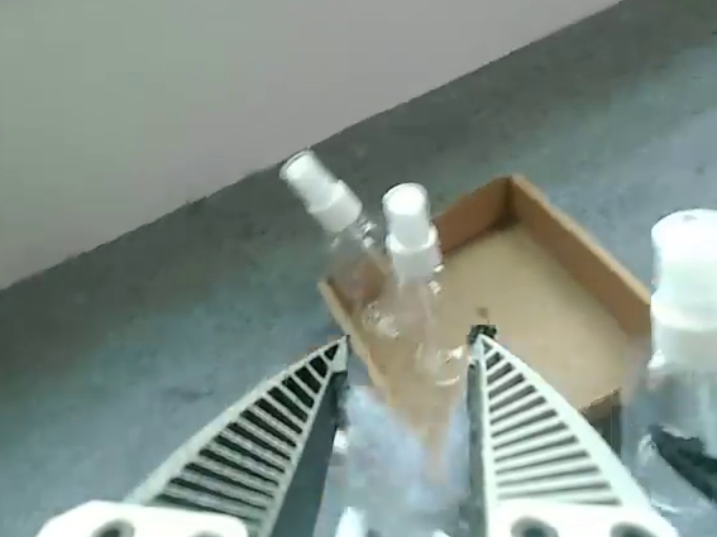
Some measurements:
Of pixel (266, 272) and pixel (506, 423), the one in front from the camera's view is pixel (506, 423).
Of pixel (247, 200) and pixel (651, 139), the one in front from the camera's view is pixel (651, 139).
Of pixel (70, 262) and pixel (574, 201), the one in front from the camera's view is pixel (574, 201).
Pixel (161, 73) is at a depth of 0.422 m.
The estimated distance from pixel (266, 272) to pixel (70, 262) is 0.190 m.
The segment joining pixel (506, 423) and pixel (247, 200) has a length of 0.413 m.
